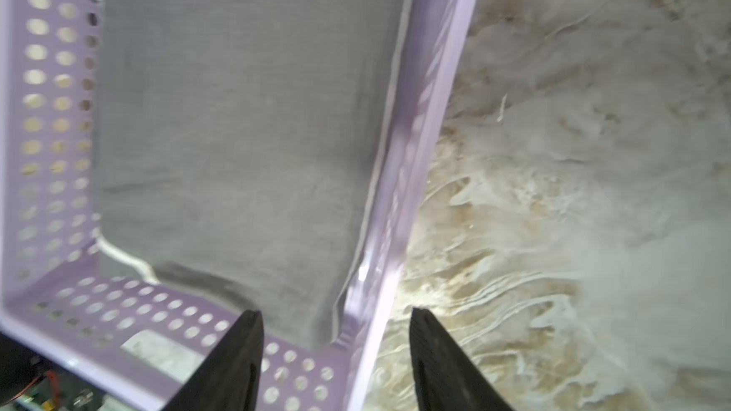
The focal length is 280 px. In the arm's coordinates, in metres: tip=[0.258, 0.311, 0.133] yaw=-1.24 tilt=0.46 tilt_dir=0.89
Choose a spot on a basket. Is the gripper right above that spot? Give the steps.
Basket: pixel (74, 314)
Where the gripper would land: (380, 225)
Error right in the picture ≈ -0.198 m
Error up in the picture ≈ -0.054 m
Picture right, in the arm's axes = (cos(yaw), sin(yaw)) = (cos(-1.24), sin(-1.24)) = (0.325, -0.946)
Picture up, in the arm's axes = (-sin(yaw), cos(yaw)) = (0.946, 0.325)
Move = error right × picture right + error up × picture up = -0.198 × (0.325, -0.946) + (-0.054) × (0.946, 0.325) = (-0.115, 0.170) m
Target = tip + move = (0.258, 0.311) + (-0.115, 0.170) = (0.143, 0.481) m
Distance to move = √((-0.115)² + 0.170²) = 0.205 m
Lined up (within 0.02 m)? 0.205 ≥ 0.02, so no
